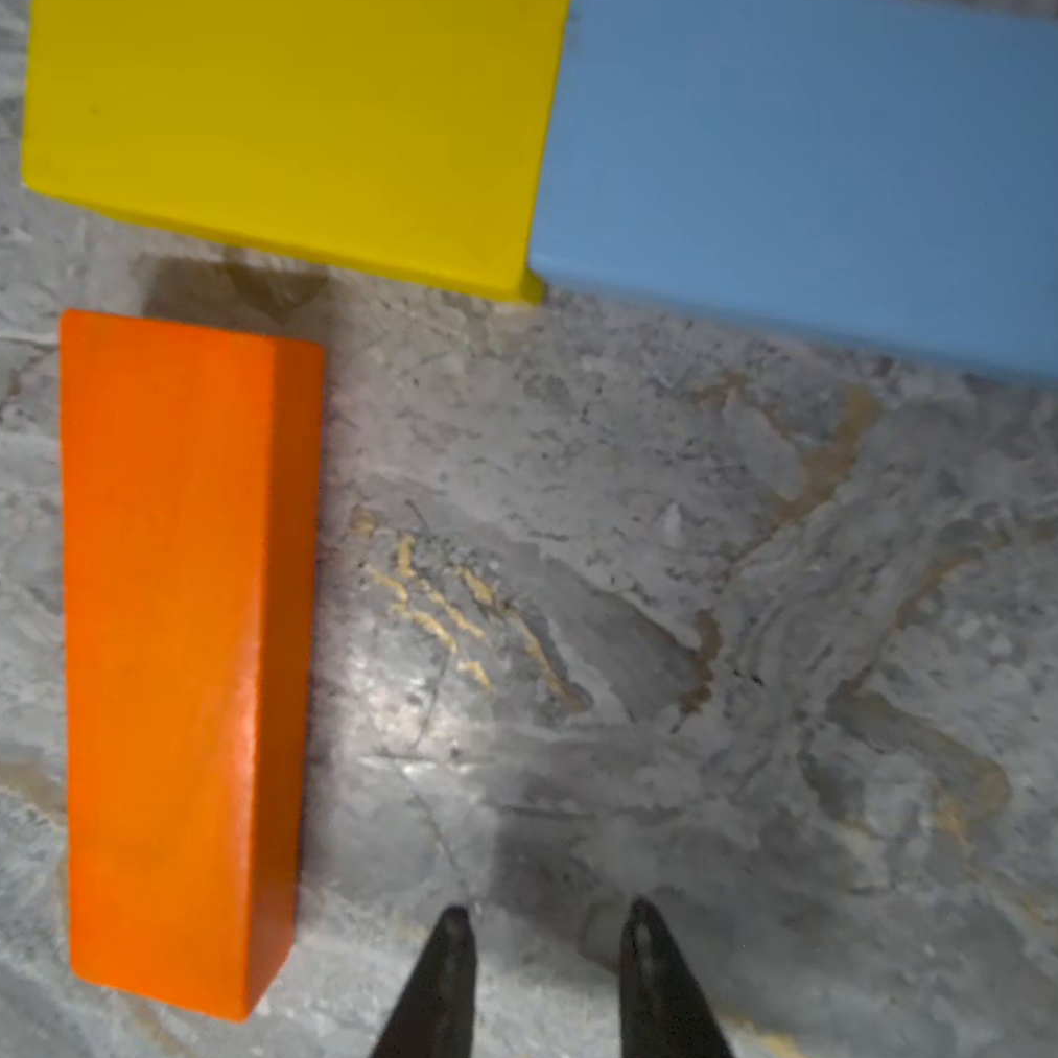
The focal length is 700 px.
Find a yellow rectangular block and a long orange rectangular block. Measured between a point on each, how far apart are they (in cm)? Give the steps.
Yellow rectangular block: at (289, 97), depth ≈ 7.5 cm
Long orange rectangular block: at (180, 651), depth ≈ 9.0 cm
Difference across the image ≈ 6.0 cm
Depth difference = 9.0 − 7.5 = 1.5 cm
Distance = √(difference across the image² + depth difference²) = √(6.0² + 1.5²) = 6.2 cm
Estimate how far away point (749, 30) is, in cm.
6.8
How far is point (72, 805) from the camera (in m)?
0.097
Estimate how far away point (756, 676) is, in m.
0.094
